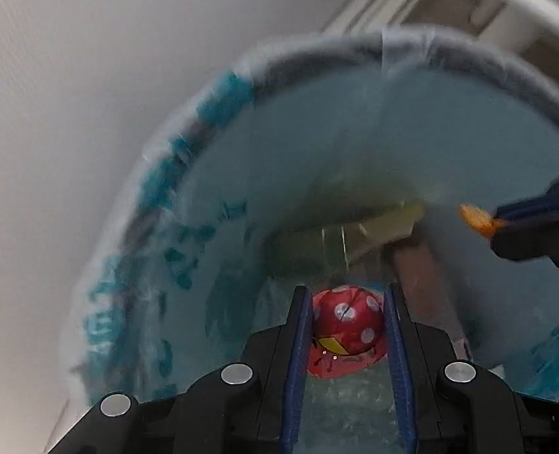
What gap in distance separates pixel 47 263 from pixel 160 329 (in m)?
0.09

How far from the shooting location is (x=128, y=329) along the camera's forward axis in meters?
0.13

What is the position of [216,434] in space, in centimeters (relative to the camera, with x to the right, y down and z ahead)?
(-1.3, 3.7, 6.5)

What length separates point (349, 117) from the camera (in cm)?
19.4

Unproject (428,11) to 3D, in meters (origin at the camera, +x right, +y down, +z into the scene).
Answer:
(0.211, -0.320, 0.503)

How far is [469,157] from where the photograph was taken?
211mm

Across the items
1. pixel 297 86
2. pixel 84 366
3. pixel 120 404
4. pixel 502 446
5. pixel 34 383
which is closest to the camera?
pixel 502 446

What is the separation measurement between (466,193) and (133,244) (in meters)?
0.20

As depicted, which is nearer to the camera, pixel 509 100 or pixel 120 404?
pixel 120 404

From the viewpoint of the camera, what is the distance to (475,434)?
0.193 feet

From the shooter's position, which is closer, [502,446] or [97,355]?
[502,446]

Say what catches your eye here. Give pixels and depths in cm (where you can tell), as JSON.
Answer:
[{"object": "orange scrap", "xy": [474, 219]}, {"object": "round bin", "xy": [195, 164], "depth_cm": 14.6}]

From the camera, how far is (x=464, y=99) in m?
0.18

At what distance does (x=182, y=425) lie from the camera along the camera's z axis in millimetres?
68

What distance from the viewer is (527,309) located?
0.21m

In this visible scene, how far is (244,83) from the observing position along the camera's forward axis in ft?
0.46

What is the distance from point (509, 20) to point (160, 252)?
328 mm

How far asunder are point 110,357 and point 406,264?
9.09 inches
